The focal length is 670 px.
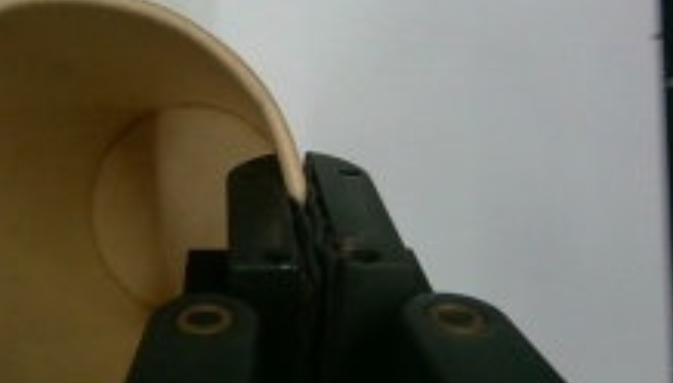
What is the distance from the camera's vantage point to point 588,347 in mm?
304

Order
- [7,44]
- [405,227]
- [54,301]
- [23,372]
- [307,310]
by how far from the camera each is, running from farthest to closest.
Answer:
[405,227], [54,301], [23,372], [7,44], [307,310]

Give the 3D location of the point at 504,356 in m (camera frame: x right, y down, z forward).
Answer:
(0.017, 0.017, 0.072)

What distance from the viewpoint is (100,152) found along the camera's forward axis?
18.3cm

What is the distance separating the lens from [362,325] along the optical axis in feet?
0.271

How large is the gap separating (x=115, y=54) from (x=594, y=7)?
24.0 centimetres

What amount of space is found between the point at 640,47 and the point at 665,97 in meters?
0.036

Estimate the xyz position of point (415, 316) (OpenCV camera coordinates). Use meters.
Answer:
(0.008, 0.014, 0.077)

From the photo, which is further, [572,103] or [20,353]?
[572,103]

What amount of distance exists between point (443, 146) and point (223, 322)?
9.44 inches

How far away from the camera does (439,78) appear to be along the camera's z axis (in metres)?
0.305

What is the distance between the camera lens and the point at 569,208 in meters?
0.306

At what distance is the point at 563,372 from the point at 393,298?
0.805ft

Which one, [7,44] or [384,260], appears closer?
[384,260]

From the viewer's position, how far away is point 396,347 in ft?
0.256

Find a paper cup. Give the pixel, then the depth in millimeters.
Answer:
(23, 239), 159 millimeters

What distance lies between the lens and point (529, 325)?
303mm

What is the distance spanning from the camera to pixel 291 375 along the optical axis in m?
0.083
